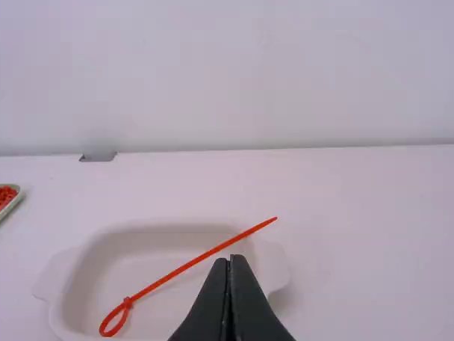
**Question:** Are the gripper fingertips closer than 60 cm to the shallow white dish @ (86, 280)?
(A) Yes
(B) No
**Answer:** (A)

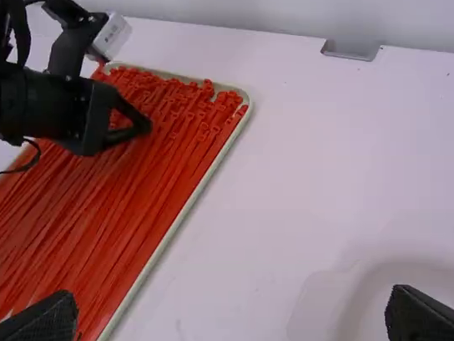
**Question:** Are the gripper fingertips closer than 20 cm to the small grey bracket?
(A) Yes
(B) No
**Answer:** (B)

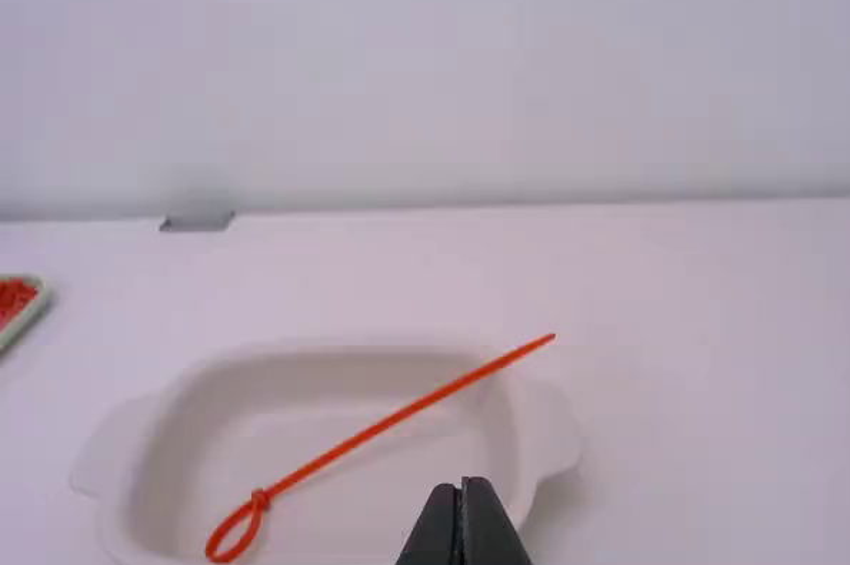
**Question:** Are the gripper fingertips closer than 60 cm to the shallow white dish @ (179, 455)?
(A) Yes
(B) No
**Answer:** (A)

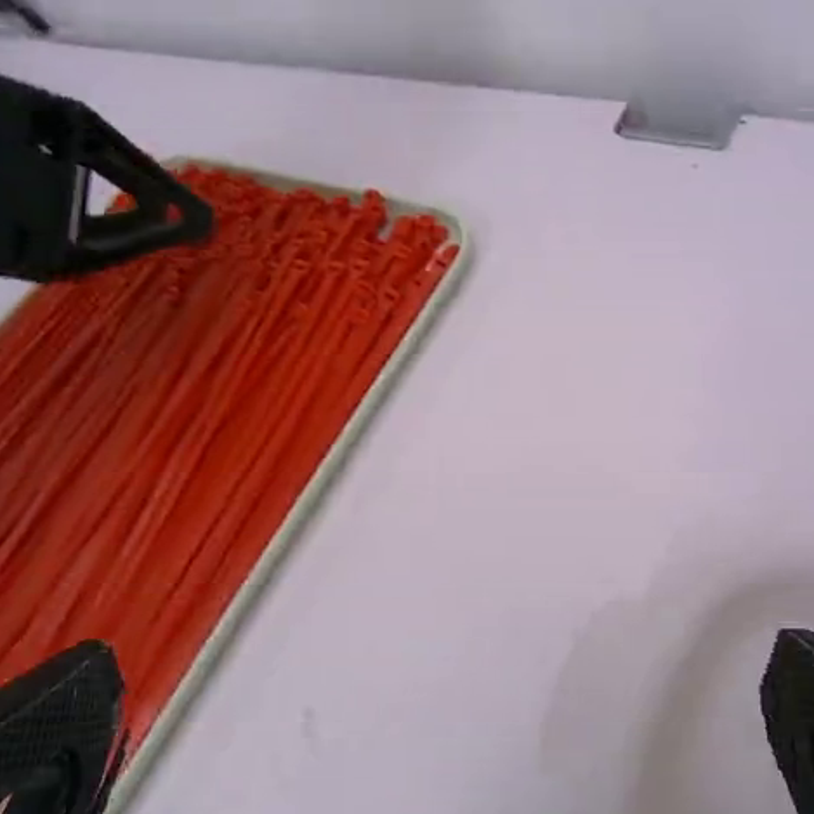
**Question:** Are the gripper fingertips closer than 70 cm to the small grey bracket @ (670, 122)?
(A) No
(B) Yes
**Answer:** (B)

